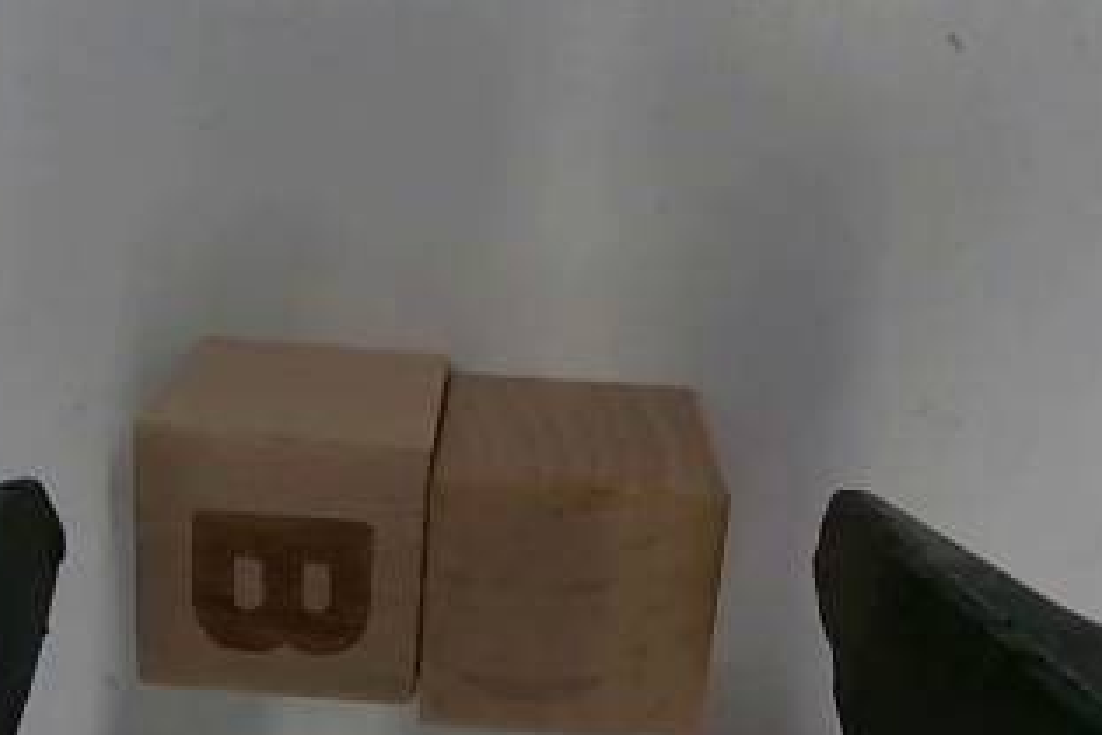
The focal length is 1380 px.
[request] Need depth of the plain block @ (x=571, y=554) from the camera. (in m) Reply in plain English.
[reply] The camera is separated from the plain block @ (x=571, y=554) by 0.137 metres.
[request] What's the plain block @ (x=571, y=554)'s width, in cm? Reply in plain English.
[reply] To fit around the plain block @ (x=571, y=554), the fingers should spread 2.9 centimetres.
